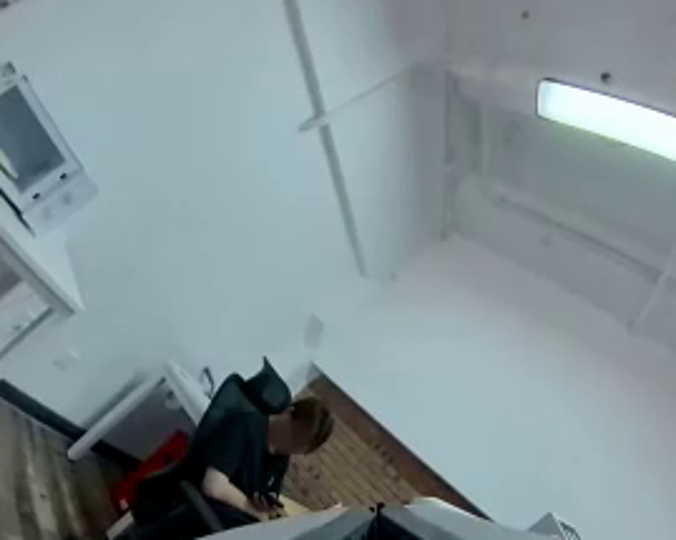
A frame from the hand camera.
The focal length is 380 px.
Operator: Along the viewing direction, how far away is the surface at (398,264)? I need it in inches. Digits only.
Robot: 121.1
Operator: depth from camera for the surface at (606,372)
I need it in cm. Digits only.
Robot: 212.9
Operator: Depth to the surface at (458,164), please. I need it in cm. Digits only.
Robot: 290.4
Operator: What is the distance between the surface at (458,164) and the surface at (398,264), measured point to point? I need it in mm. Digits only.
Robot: 940
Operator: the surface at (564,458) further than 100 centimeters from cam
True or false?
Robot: true
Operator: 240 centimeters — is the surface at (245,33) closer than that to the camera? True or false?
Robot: true
